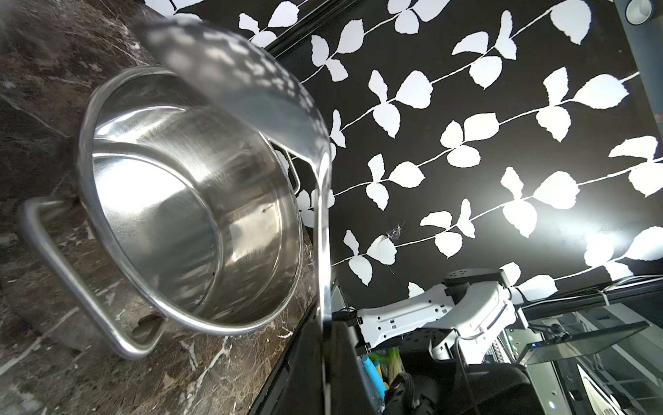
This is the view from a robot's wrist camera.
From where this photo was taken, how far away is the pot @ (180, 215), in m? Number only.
0.37
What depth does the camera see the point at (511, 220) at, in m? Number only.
0.68
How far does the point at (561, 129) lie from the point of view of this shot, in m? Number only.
0.62
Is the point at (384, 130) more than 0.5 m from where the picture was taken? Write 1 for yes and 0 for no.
1
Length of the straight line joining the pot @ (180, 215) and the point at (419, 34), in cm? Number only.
75
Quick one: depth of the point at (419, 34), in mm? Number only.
670
